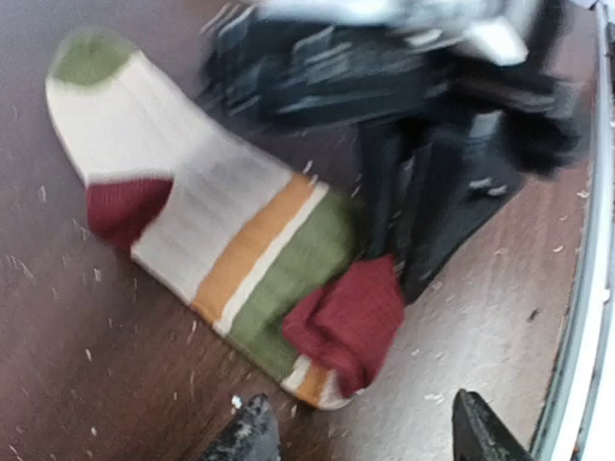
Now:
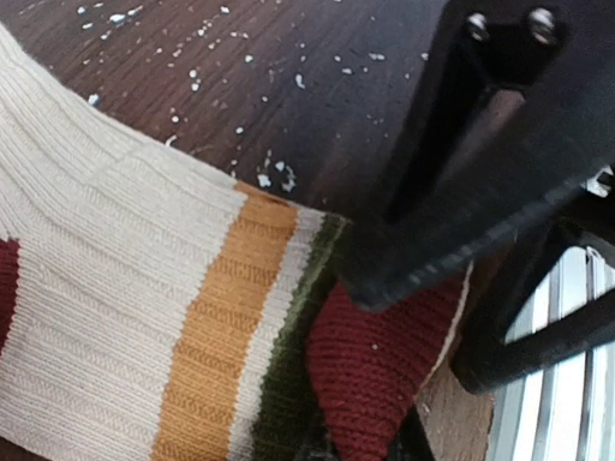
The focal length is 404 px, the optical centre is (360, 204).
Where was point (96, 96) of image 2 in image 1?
[309, 164]
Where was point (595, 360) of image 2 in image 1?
out of view
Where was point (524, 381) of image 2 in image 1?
[582, 343]
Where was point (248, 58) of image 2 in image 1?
hidden
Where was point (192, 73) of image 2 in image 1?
hidden
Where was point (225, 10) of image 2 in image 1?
hidden
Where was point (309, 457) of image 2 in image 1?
on the gripper
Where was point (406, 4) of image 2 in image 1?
hidden
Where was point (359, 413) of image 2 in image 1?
on the gripper
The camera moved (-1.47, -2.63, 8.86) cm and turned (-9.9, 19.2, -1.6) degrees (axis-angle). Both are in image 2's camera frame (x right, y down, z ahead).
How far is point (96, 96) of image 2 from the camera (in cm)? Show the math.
Match in image 1: (309, 164)
Lens distortion: too large to triangulate
Depth ≈ 10.6 cm
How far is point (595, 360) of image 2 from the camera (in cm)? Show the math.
Match in image 1: out of view, so can't triangulate
Depth ≈ 15.8 cm
